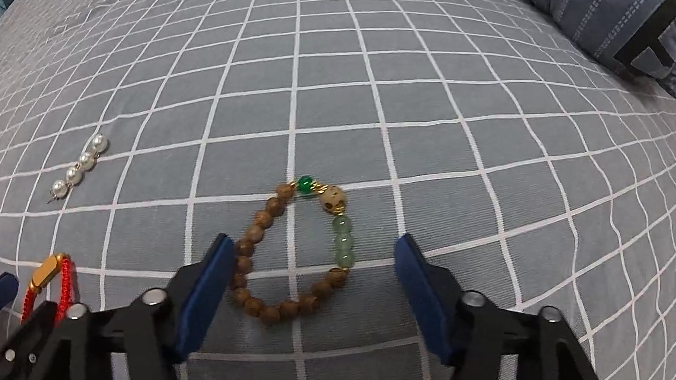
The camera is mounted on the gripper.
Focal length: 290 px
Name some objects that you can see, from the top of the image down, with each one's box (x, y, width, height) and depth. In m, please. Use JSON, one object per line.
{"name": "white pearl hair clip", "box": [48, 133, 60, 70], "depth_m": 0.148}
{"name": "brown wooden bead bracelet", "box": [231, 175, 124, 151], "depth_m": 0.126}

